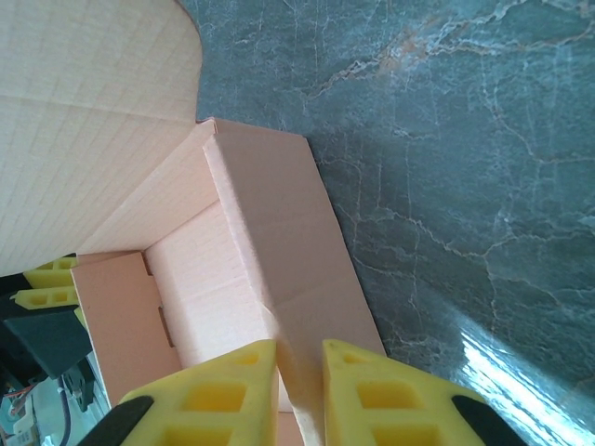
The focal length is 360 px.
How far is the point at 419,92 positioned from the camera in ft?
0.33

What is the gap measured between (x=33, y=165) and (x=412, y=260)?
0.348 feet

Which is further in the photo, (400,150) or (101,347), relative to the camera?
(101,347)

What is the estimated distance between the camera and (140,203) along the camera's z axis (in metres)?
0.14

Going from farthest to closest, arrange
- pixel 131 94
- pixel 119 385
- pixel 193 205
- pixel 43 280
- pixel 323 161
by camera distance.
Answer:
pixel 43 280 > pixel 119 385 > pixel 193 205 > pixel 323 161 > pixel 131 94

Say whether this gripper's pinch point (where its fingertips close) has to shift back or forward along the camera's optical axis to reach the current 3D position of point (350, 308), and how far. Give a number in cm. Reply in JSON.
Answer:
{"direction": "forward", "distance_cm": 2.1}

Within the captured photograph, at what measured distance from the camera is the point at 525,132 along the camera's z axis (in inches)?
3.29

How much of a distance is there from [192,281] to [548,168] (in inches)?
6.39

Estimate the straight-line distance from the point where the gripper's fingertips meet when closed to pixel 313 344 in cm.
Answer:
0.6

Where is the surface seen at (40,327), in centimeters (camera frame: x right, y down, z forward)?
(-15.6, 6.4, 21.5)

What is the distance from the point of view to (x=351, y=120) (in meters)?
0.12

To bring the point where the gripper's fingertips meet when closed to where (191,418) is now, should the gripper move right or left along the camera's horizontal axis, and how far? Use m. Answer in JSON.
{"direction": "left", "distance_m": 0.018}

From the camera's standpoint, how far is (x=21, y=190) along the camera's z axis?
0.332 feet

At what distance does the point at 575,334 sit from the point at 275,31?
0.425 ft

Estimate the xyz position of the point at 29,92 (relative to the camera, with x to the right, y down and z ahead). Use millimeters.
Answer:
(-52, -24, 69)

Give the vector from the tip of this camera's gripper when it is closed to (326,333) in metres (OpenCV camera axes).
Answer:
(0.007, -0.003, 0.011)

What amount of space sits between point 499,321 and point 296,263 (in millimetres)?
56

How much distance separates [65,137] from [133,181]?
3.4 centimetres

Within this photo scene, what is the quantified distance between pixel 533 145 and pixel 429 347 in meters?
0.06

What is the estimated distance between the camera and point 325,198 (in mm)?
124

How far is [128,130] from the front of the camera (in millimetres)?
90

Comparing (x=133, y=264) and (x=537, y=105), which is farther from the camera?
(x=133, y=264)

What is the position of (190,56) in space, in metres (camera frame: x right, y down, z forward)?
(-0.022, -0.032, 0.071)

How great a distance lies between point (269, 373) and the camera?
73 mm

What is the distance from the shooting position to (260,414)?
0.06 metres

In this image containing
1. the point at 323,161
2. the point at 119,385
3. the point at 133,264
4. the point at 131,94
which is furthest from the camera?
the point at 133,264

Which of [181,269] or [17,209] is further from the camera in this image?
[181,269]
